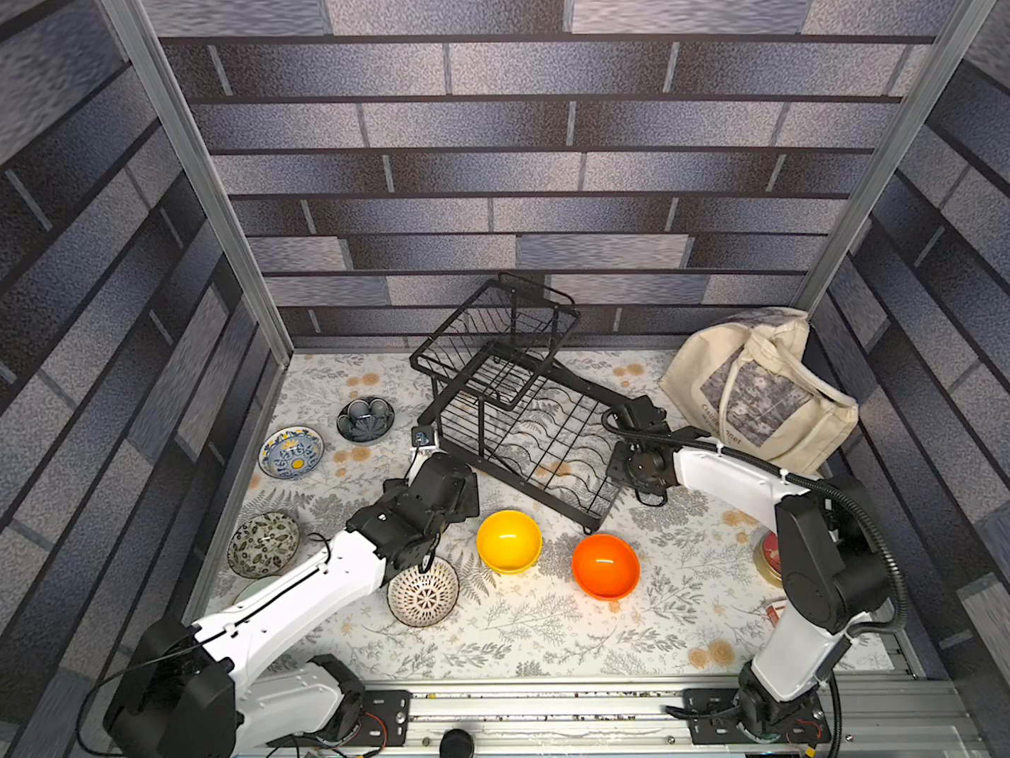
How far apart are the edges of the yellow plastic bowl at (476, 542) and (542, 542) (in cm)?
11.5
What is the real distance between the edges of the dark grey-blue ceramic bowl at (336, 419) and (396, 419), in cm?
12.3
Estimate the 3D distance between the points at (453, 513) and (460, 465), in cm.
6.2
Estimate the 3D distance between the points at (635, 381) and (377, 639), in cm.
74.7
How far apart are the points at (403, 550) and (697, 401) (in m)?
0.716
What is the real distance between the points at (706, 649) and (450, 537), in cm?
46.1
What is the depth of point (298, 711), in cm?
57.4
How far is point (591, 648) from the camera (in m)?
0.819
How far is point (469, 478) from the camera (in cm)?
64.7
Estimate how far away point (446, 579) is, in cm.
85.9
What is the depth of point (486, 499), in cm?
99.1
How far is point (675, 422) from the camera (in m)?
1.107
